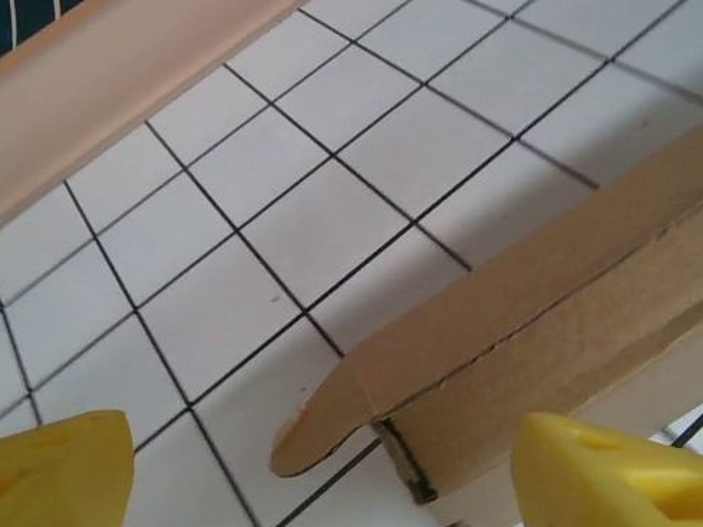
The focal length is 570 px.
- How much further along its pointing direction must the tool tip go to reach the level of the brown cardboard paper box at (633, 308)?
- ~6.5 cm
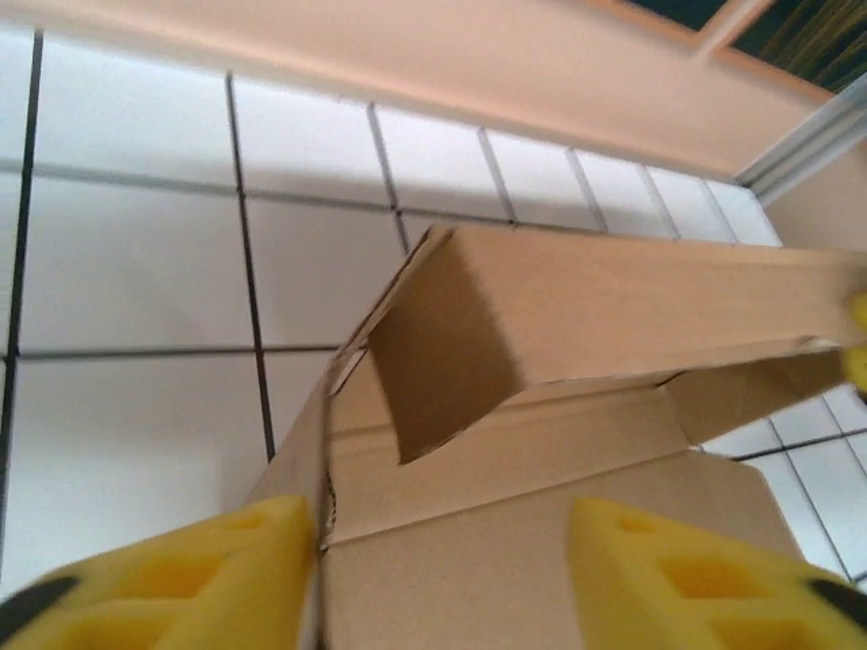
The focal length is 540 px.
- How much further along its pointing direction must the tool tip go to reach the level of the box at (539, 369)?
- ~4.2 cm
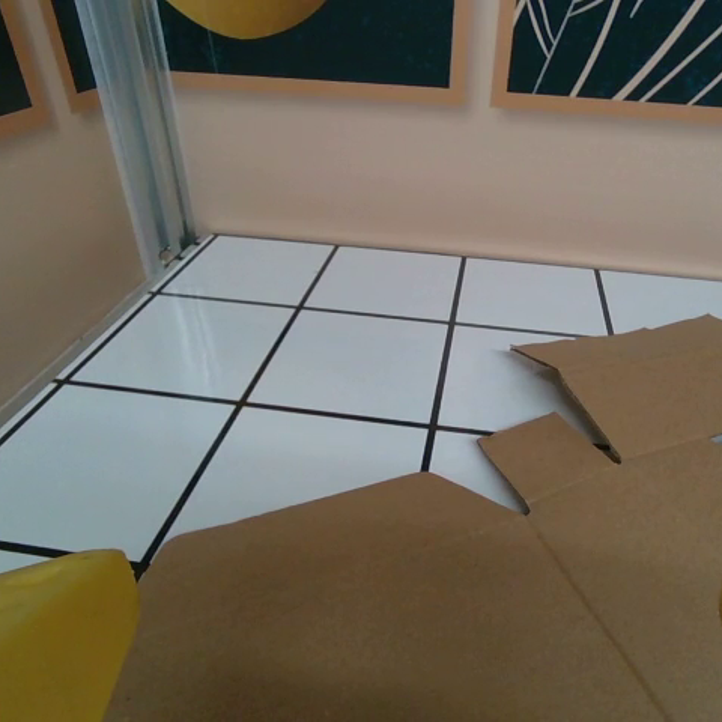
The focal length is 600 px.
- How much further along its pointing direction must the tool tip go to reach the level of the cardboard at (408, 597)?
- ~8.3 cm
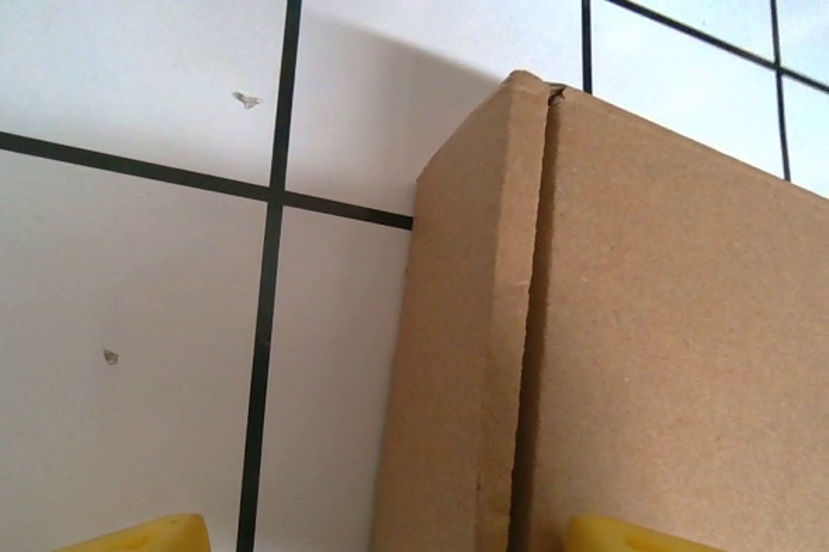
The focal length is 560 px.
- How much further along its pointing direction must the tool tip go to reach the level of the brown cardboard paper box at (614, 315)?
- ~2.8 cm
